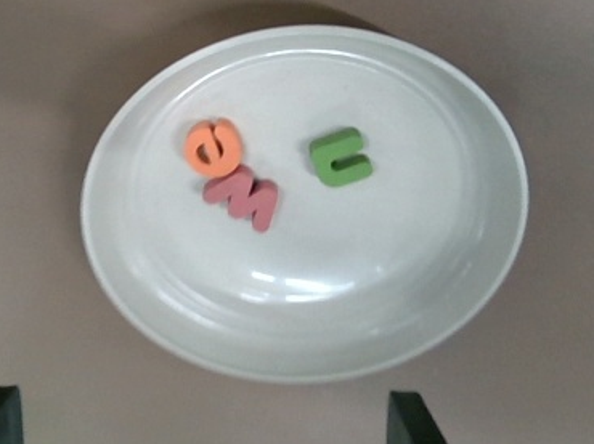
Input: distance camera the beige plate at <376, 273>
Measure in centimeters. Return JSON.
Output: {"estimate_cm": 32.4}
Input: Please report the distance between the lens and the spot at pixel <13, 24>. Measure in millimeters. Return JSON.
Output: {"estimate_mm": 242}
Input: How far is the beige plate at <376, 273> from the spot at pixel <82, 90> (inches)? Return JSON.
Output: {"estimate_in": 6.7}
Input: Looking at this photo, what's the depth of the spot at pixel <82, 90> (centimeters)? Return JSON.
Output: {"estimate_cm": 26.1}
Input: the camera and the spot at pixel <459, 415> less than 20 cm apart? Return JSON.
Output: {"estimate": false}
